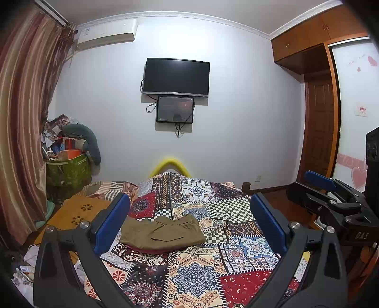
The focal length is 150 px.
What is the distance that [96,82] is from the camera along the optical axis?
4.414 ft

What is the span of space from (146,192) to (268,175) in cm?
188.1

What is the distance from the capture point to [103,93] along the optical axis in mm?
1394

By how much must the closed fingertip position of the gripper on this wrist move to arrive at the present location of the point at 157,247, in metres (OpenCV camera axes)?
(-0.109, 0.280, 0.275)

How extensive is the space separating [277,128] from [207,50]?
56.83 inches

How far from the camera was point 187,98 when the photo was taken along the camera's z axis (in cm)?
149.9

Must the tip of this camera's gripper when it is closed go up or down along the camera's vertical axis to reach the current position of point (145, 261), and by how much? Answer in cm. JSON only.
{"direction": "down", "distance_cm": 32.2}

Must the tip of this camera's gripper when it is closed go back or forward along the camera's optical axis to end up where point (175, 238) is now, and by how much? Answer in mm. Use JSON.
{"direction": "forward", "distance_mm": 306}

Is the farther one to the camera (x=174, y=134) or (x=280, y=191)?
(x=280, y=191)

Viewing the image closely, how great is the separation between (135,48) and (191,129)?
1251 mm

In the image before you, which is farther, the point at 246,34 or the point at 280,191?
the point at 280,191

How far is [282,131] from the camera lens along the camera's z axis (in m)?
1.869

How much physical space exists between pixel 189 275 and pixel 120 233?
326 mm

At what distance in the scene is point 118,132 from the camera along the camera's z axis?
1.519 meters

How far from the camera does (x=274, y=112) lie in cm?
178.3

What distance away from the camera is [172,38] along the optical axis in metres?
1.373

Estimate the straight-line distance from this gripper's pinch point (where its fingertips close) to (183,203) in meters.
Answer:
0.664

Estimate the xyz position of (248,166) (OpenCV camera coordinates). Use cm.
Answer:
(81.0, 18.3, 188.3)

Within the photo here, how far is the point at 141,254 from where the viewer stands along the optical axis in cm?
41.0

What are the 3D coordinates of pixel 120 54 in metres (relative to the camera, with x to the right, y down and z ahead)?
(-0.838, -1.183, 1.327)

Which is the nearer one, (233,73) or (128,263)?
(128,263)

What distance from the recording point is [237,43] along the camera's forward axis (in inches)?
58.82

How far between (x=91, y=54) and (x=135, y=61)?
702mm

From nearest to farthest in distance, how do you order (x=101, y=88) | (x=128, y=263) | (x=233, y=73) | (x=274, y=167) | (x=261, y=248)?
1. (x=128, y=263)
2. (x=261, y=248)
3. (x=101, y=88)
4. (x=233, y=73)
5. (x=274, y=167)

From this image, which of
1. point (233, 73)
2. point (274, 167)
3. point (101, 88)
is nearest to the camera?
point (101, 88)

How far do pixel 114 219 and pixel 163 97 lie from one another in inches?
60.20

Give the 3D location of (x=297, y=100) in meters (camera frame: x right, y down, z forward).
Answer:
(1.781, -0.867, 1.816)
